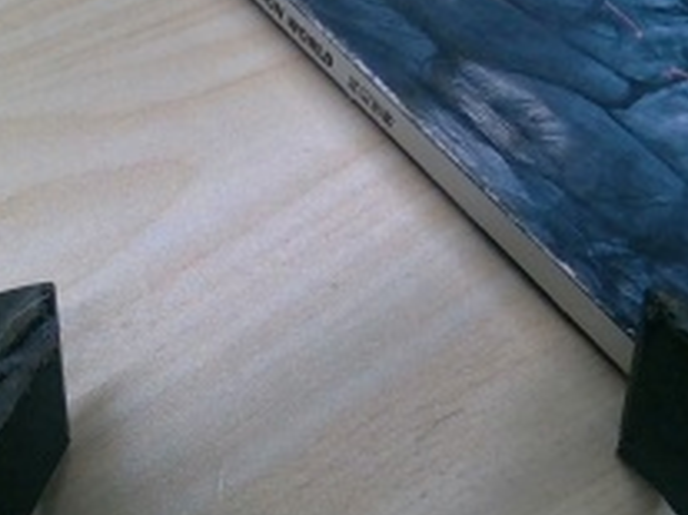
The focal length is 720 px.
Out of the point at (127, 360) and the point at (633, 48), which is closer in?
The point at (127, 360)
For this image, is the point at (340, 91) less than 3 inches away from the camera?
No
Any idea how far the point at (493, 98) is from the point at (470, 254)? In inches, please.
Approx. 1.1 inches
Kindly provide the distance between the point at (500, 41) and the point at (340, 91). In inches, please.
Approx. 1.2 inches
Guess how far the point at (450, 304) is from the lens. In inches, please.
Approx. 4.4 inches
How much distance separates the camera from the point at (470, 254)? In inches, please.
Approx. 4.6 inches
In the actual world, the point at (127, 360) is how far from the point at (450, 304)? In inches, please.
Approx. 2.0 inches
camera to the point at (500, 41) distance pls
In inches, please.
Approx. 5.2 inches
